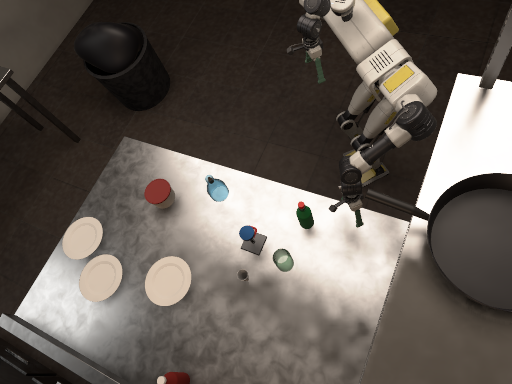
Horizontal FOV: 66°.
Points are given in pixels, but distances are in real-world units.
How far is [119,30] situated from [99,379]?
241.6 centimetres

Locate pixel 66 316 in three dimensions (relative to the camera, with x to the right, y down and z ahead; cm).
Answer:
(-93.7, 61.5, 194.3)

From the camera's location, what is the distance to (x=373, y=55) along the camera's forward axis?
1570 mm

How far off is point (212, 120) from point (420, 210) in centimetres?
278.8

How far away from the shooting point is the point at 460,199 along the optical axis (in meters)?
0.848

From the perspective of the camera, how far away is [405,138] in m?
1.322

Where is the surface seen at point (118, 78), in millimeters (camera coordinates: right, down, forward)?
(-1113, -919, 3182)

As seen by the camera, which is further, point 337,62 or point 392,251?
point 337,62

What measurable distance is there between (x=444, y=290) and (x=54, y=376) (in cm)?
277.8

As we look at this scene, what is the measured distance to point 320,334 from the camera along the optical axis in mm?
1640

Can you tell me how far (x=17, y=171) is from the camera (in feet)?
12.129

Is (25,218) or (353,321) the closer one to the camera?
(353,321)

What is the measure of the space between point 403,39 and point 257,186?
2.198 metres

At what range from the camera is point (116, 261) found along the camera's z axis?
1997mm

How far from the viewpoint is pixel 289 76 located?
3431 millimetres

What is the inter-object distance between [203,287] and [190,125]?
6.359 ft

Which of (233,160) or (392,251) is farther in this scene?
(233,160)

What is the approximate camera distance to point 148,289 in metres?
1.891

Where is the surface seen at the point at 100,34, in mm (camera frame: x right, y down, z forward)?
(-1168, -1183, 2953)

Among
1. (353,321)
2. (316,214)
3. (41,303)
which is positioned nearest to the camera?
(353,321)

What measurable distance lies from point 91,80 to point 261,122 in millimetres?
1943

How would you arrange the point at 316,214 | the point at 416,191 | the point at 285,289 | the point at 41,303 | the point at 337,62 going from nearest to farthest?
the point at 285,289 < the point at 316,214 < the point at 41,303 < the point at 416,191 < the point at 337,62

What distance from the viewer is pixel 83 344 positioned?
6.105 ft
